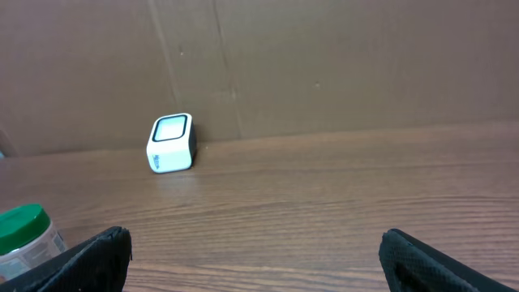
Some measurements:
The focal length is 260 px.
Advance the TCP 9 cm along its approach direction: would it remain short of the green-lidded jar? Reply YES or NO.
YES

How far must the arm move sideways so the gripper is aligned with the green-lidded jar?
Left 27.5 cm

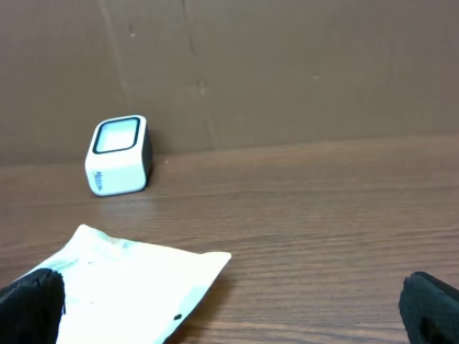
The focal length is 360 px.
Advance the TCP 10 cm along its approach direction: would it remain short of the white pouch? Reply YES or NO.
YES

How far must the arm move sideways so the gripper is aligned with the white pouch?
Left 9.3 cm

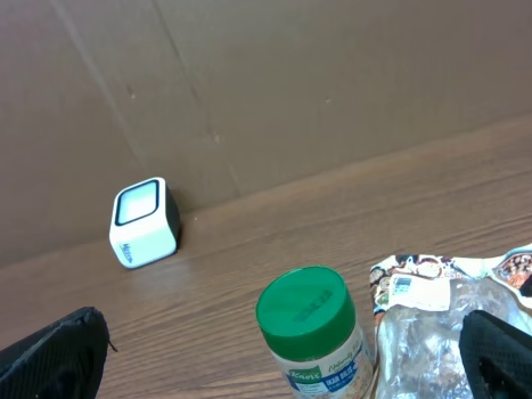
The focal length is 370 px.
Advance the TCP 8 cm along its approach direction: would it remain short of the green-lidded jar? Reply YES or NO.
YES

How far must the arm move sideways so the gripper is aligned with the green-lidded jar?
Right 1.2 cm

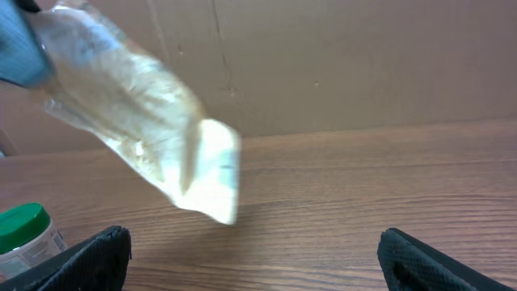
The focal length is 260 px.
Advance the TCP 10 cm along its approach direction: would it remain short of the green-lidded jar? Reply YES or NO.
YES

How far must the arm move sideways so the gripper is aligned with the green-lidded jar?
Left 27.6 cm

